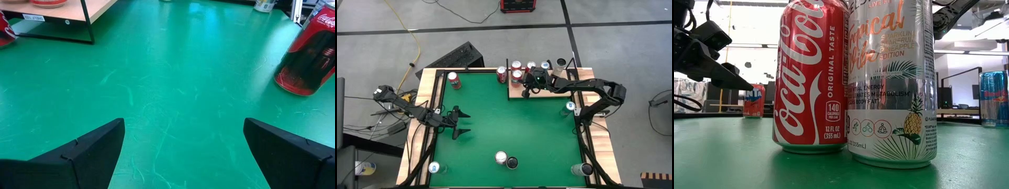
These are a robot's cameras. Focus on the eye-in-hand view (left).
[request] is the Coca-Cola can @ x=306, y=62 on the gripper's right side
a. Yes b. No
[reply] a.
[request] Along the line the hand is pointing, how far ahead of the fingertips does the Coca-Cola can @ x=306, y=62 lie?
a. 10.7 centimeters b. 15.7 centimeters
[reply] b.
